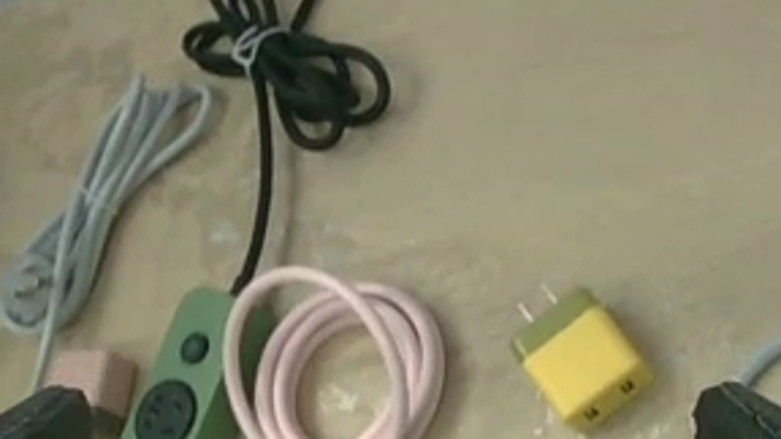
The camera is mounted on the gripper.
What's the distance to the yellow plug from the camera position (cm)? Number only.
Answer: 42.8
What's the distance to the green power strip from the camera position (cm)? Number only.
Answer: 50.4
Quick check: width of the yellow plug (cm)? Number only.
Answer: 3.9
